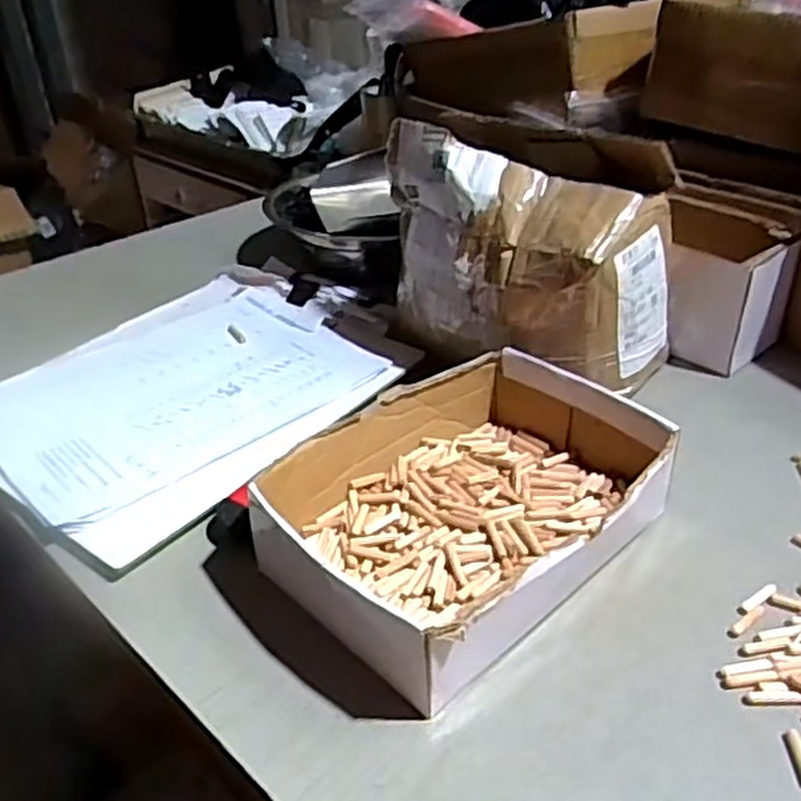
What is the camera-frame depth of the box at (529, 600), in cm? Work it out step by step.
Edges: (334, 636), (610, 390)
Real size across the line of sight ≈ 23.9 cm
Apparent size = sqrt((610 - 334)^2 + (636 - 390)^2) = 370 px
Focal length ≈ 780 px
Distance from the camera = focal length * real size / apparent size = 780 * 23.9 / 370 = 50.4 cm
